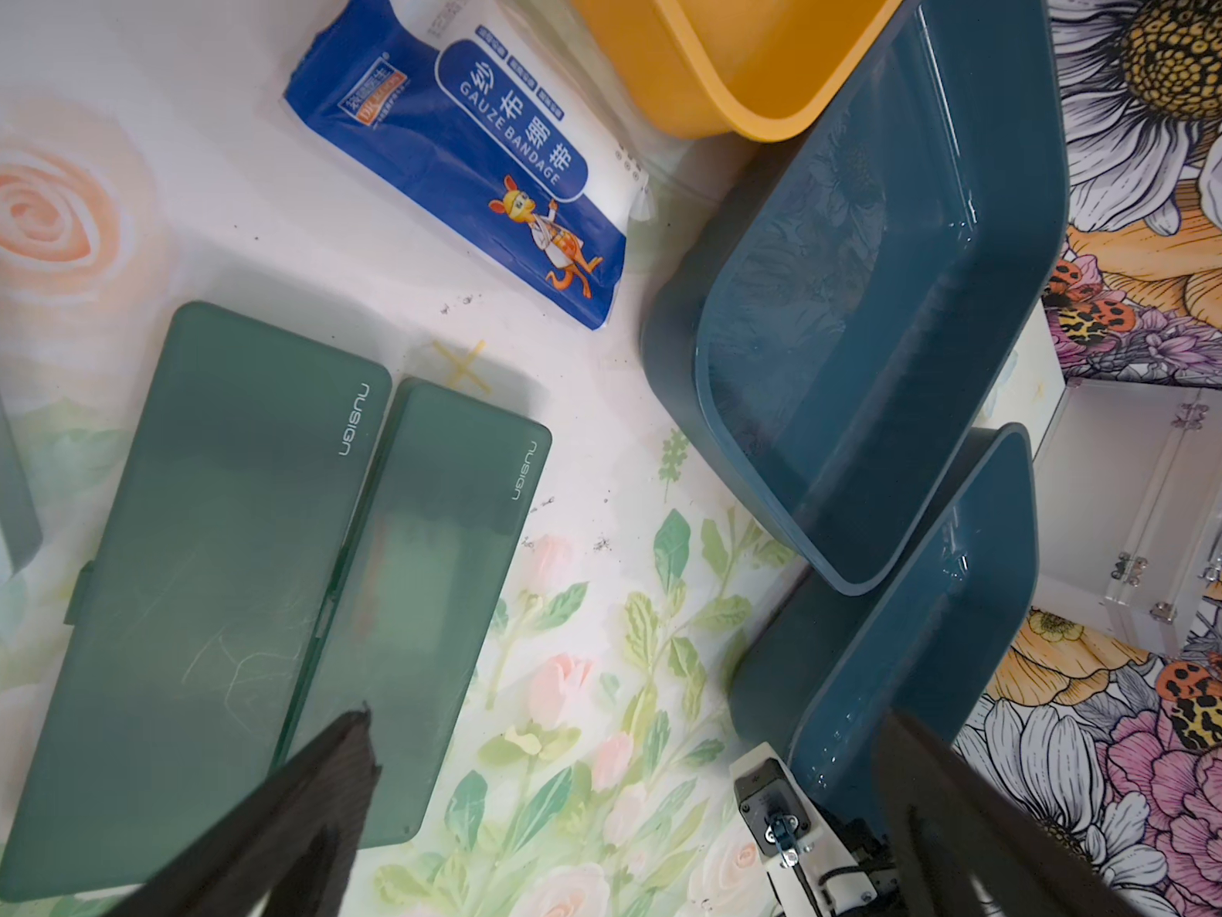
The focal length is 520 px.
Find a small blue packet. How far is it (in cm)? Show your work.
Location: (467, 153)
Edge pixels: (434, 216), (555, 49)
Size in the image = √((555 - 434)² + (216 - 49)²) = 206 px
Actual size ≈ 7.6 cm
Distance from the camera = focal length × actual size / size in the image = 520 × 7.6 / 206 = 19.2 cm
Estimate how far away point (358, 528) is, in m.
0.206
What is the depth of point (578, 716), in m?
0.317
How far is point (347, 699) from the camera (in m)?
0.215
